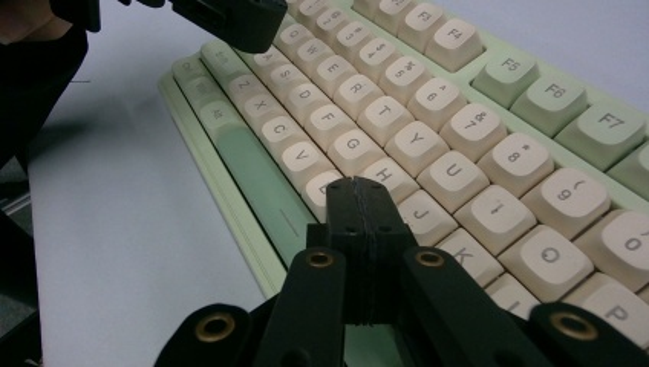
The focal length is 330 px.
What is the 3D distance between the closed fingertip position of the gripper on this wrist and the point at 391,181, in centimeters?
1.8

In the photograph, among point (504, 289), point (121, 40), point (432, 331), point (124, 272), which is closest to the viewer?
point (432, 331)

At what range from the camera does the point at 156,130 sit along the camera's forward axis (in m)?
0.203

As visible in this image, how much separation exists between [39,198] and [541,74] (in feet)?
0.850

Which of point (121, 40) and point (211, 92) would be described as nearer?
point (211, 92)

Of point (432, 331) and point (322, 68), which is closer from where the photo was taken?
point (432, 331)

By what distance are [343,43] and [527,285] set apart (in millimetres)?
127

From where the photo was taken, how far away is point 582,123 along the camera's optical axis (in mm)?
108

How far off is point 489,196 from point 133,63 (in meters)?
0.261

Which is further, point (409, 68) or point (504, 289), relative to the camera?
point (409, 68)

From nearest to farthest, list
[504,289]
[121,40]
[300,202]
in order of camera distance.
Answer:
[504,289] → [300,202] → [121,40]

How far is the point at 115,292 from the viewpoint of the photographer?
149mm

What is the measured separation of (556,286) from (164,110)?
0.718 ft

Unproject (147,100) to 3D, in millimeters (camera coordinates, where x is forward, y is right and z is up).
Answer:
(222, -118, 56)

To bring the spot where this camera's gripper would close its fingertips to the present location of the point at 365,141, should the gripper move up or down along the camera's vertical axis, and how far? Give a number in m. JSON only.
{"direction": "up", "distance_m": 0.023}

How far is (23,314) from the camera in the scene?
0.395m

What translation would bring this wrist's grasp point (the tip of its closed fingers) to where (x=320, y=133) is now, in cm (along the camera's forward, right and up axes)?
(2.6, -1.0, 2.7)

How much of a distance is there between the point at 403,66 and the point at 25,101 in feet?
0.641

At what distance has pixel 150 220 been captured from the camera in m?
0.167

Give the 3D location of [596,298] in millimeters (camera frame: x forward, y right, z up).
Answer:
(87, 71, -30)

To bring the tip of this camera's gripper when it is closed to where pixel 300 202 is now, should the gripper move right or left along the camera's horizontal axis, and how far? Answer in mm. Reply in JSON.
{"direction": "left", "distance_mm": 18}

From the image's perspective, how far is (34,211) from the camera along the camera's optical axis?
186 mm

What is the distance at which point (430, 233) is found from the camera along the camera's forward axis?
0.106 meters

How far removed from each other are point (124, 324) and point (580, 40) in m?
0.263

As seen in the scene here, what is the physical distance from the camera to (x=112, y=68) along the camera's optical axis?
0.823 feet

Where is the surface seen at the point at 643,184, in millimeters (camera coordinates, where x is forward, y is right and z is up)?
(98, 95, 0)

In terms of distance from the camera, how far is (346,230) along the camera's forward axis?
74 millimetres
